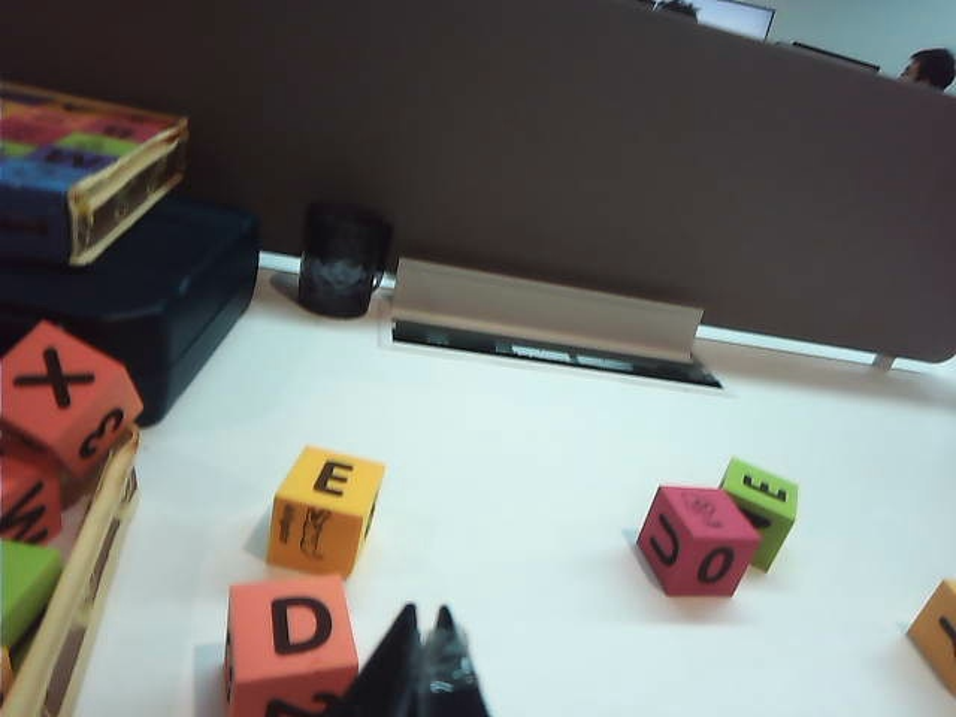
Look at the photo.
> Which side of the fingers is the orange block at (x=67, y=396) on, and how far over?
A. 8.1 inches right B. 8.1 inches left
B
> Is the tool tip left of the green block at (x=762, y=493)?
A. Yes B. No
A
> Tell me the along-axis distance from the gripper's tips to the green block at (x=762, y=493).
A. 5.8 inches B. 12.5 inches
B
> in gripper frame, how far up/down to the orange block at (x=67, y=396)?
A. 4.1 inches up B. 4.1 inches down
B
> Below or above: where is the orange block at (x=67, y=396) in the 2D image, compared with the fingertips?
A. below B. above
B
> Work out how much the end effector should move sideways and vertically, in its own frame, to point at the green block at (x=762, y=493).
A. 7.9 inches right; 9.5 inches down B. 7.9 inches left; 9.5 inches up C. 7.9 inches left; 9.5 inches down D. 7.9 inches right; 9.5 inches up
A
